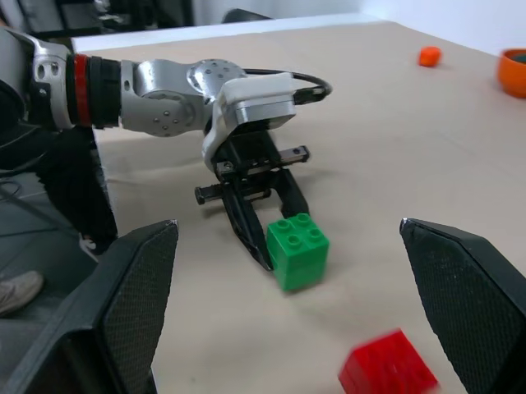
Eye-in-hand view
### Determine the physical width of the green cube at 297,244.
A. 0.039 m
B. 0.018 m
A

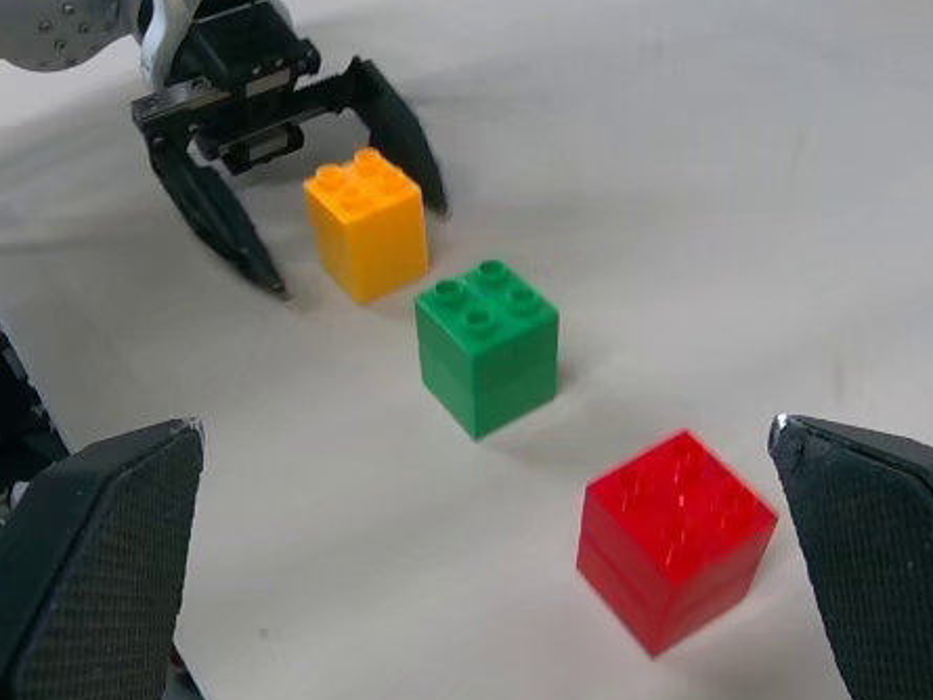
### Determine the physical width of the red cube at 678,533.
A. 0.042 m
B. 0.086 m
A

